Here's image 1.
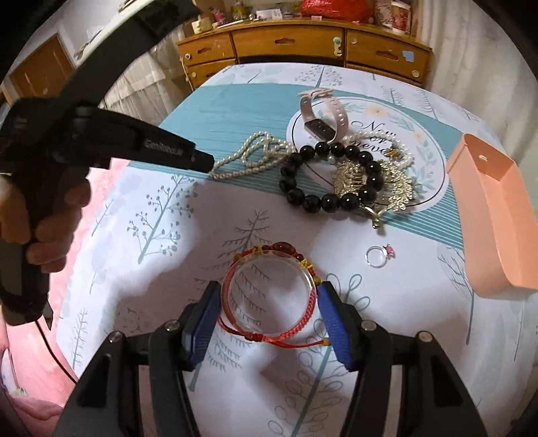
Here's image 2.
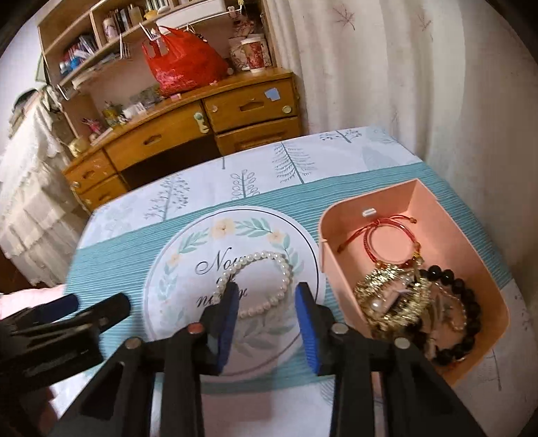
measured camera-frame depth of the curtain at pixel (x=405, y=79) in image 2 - 24.0 cm
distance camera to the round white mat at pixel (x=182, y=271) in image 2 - 22.4 cm
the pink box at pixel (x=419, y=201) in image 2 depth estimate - 18.9 cm
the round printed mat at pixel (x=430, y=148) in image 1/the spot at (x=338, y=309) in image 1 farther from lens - the round printed mat at pixel (x=430, y=148) in image 1
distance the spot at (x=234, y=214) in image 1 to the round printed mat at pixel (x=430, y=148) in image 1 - 25.2 cm
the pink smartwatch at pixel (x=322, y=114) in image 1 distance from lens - 23.0 cm
